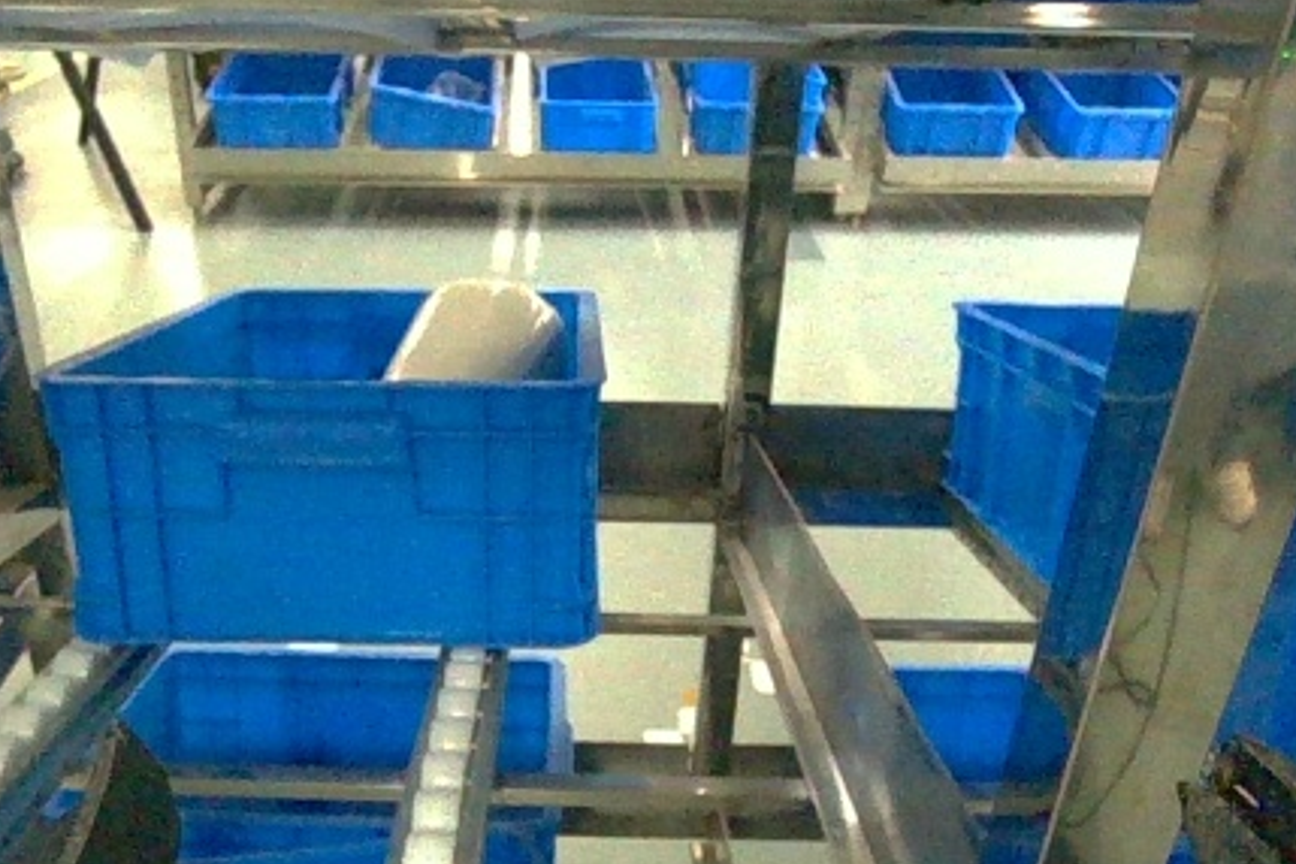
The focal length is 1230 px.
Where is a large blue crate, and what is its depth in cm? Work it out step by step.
Position in the image: (264, 490)
Endpoints: (64, 464), (595, 469)
Span in the image = √((595 − 64)² + (469 − 464)²) = 531 px
True span ≈ 30.6 cm
Depth = focal length × true span / span in the image = 1230 × 30.6 / 531 = 70.9 cm
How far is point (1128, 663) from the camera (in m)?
0.316
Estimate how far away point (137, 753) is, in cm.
10.5
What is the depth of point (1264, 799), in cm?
9.0
